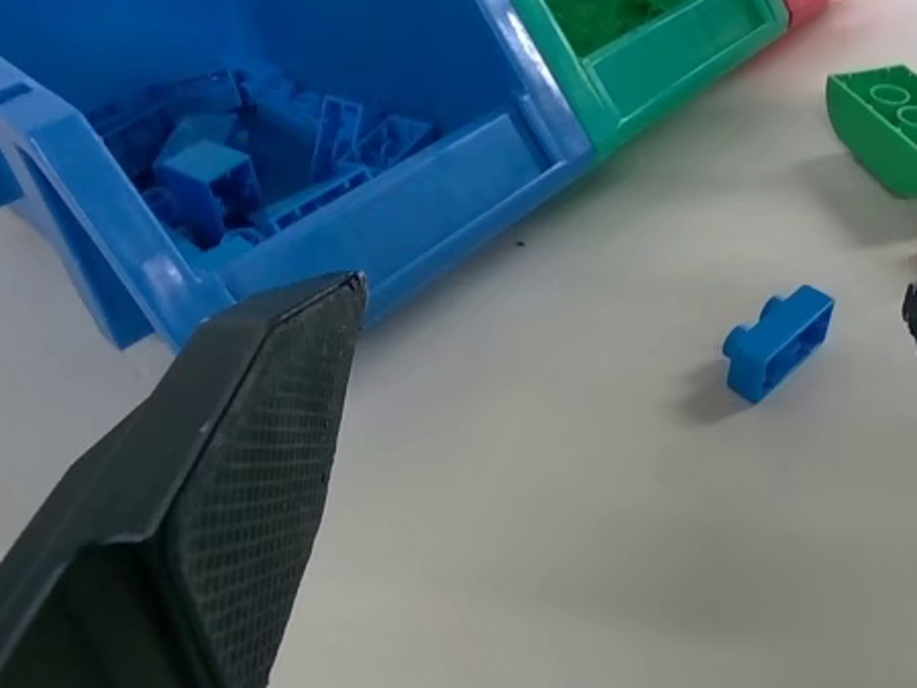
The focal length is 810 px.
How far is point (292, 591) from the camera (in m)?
0.077
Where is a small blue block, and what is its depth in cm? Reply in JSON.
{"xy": [761, 353], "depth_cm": 19.1}
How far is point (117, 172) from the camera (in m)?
0.159
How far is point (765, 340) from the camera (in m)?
0.194
